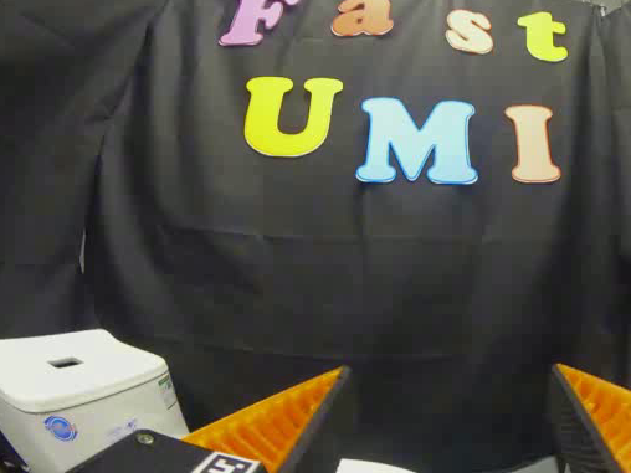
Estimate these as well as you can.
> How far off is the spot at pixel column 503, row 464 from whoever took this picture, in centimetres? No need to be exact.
The camera is 107 centimetres from the spot at pixel column 503, row 464.
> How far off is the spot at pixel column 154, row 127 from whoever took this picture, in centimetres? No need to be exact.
The camera is 134 centimetres from the spot at pixel column 154, row 127.
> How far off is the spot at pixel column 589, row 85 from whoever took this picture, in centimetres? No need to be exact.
The camera is 115 centimetres from the spot at pixel column 589, row 85.
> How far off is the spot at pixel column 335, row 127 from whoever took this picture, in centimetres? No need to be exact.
The camera is 128 centimetres from the spot at pixel column 335, row 127.
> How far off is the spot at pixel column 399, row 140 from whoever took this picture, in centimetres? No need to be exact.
The camera is 123 centimetres from the spot at pixel column 399, row 140.
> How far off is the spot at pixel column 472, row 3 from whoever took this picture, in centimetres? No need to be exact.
The camera is 133 centimetres from the spot at pixel column 472, row 3.
